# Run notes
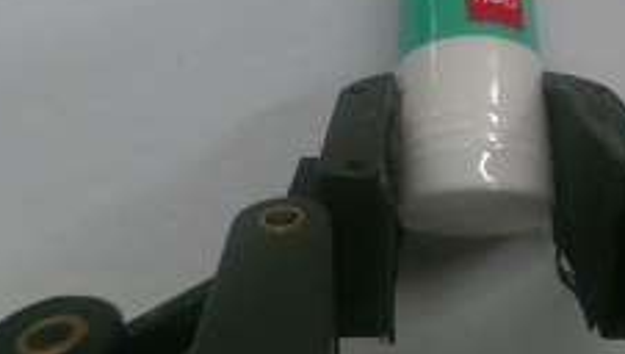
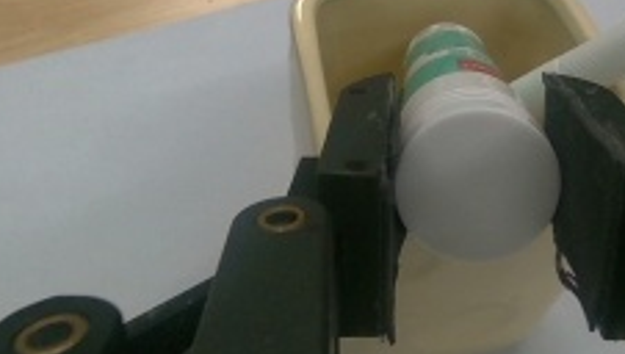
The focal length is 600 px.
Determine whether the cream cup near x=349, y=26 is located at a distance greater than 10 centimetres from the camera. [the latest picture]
Yes
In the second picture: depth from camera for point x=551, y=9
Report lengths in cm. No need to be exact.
It's 16 centimetres away.
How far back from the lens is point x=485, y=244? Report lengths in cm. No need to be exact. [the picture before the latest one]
About 11 centimetres from the camera.
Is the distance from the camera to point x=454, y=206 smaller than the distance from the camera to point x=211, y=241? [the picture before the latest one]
Yes
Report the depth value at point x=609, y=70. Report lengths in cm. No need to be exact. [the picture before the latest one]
The camera is 11 centimetres from point x=609, y=70.
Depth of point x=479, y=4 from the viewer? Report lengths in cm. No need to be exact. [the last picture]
About 17 centimetres from the camera.
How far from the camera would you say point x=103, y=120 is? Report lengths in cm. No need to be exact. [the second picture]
It's 28 centimetres away.
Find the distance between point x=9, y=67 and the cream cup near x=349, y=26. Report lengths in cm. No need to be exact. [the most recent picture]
The distance is about 19 centimetres.
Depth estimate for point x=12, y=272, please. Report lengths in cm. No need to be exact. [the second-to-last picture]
Roughly 11 centimetres.
